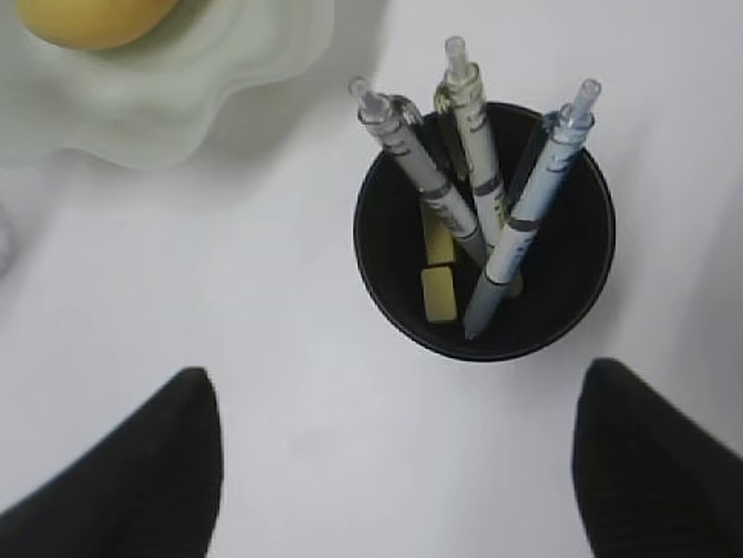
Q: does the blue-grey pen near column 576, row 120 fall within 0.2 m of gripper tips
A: yes
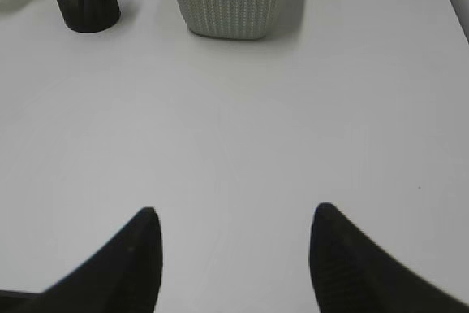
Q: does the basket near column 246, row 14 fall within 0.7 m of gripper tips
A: yes
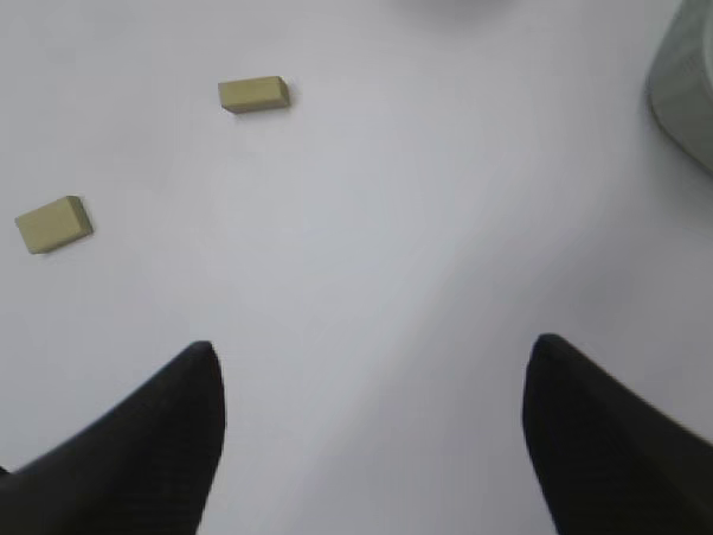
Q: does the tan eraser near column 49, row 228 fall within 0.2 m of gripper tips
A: no
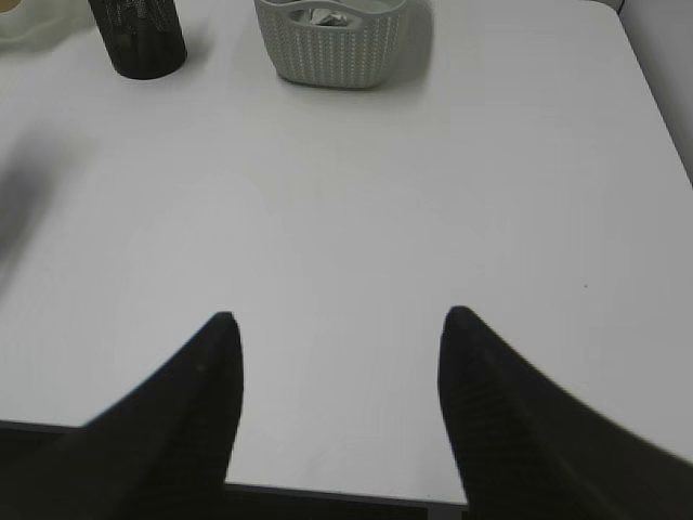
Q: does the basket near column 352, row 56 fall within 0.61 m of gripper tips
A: yes
